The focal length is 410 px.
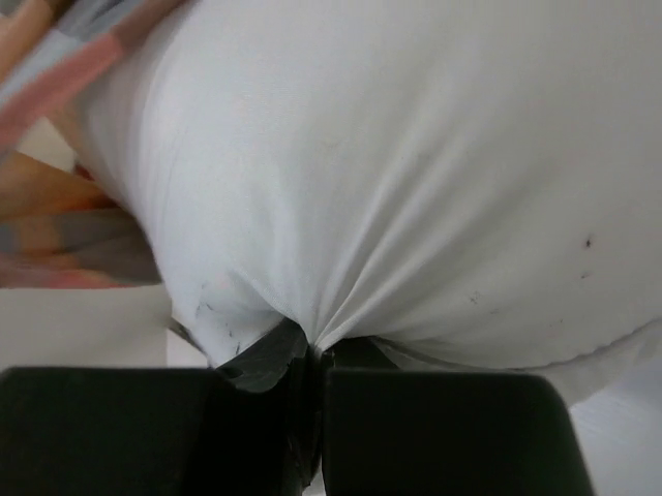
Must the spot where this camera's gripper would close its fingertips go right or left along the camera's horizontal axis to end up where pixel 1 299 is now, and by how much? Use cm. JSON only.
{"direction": "left", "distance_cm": 58.0}

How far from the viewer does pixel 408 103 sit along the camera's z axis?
11.4 centimetres

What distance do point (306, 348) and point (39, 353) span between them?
86.3 centimetres

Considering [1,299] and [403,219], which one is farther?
[1,299]

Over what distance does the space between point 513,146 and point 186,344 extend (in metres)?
0.81

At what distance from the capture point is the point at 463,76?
11.3 cm

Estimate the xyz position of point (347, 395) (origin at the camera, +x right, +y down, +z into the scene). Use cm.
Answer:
(0.1, 1.2, 3.2)

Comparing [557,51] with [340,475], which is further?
[557,51]

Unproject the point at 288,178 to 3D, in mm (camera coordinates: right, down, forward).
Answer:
(-15, -20, 121)

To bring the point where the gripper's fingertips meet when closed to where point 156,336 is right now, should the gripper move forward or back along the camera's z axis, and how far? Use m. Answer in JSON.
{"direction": "forward", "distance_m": 0.723}

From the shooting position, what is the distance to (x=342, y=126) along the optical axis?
117 mm

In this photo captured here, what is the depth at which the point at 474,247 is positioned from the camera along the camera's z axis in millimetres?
112

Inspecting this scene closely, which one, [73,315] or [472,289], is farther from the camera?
[73,315]

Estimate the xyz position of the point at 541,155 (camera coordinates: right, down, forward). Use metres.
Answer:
(0.056, -0.025, 0.113)

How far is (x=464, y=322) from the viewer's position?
0.359 feet

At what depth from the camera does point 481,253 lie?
0.368 feet

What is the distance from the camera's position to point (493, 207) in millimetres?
112

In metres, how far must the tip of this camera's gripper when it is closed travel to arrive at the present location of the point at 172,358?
0.83

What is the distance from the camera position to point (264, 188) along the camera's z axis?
12.5cm

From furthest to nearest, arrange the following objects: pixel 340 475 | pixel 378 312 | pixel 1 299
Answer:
1. pixel 1 299
2. pixel 378 312
3. pixel 340 475

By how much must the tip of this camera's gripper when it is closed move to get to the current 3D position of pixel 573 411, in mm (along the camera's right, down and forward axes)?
(185, 109, 160)

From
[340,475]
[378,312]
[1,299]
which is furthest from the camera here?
[1,299]

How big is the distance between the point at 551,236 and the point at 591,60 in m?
0.05

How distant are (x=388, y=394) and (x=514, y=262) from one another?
0.09m

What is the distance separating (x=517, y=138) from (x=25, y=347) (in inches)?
35.16

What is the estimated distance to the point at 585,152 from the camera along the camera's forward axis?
115 millimetres
